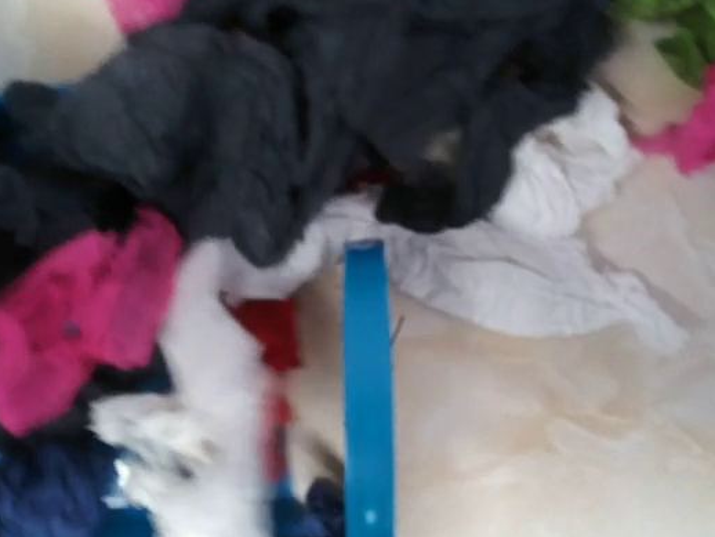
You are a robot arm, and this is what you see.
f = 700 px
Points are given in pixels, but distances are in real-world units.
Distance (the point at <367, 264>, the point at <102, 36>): 10.3 cm
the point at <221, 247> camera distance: 15.4 cm
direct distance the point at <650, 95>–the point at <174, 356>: 14.8 cm
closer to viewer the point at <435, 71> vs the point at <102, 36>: The point at <435, 71>
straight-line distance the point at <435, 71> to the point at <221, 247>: 6.1 cm
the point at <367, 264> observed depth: 14.3 cm
